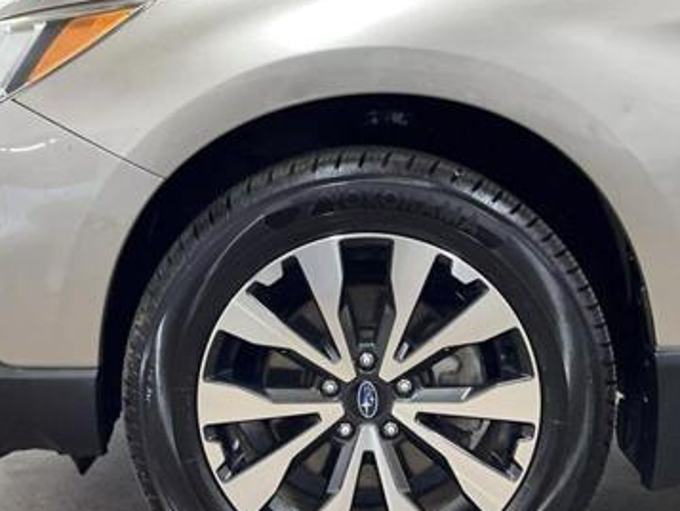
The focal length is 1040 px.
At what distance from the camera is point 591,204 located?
68.7 inches

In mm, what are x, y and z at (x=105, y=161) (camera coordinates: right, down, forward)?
(-356, -143, 1569)

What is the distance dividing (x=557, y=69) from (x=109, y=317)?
803 mm

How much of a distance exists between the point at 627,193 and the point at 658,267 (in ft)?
0.40

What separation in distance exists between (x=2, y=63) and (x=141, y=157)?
0.30 m

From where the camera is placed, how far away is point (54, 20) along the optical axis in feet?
5.43

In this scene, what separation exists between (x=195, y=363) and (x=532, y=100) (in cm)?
64

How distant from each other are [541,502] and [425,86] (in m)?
0.66

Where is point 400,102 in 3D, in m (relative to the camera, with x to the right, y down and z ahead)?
(0.10, -0.24, 1.63)

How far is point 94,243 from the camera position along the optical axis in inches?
62.2

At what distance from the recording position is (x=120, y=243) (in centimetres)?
158

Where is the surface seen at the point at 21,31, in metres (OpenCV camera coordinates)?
(-0.52, -0.36, 1.66)

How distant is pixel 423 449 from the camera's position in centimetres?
163

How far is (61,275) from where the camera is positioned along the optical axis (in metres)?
1.59

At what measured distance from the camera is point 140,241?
5.54 feet

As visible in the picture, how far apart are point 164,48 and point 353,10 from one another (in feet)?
0.97

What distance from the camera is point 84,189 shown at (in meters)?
1.57

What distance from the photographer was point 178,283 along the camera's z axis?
1.59 meters
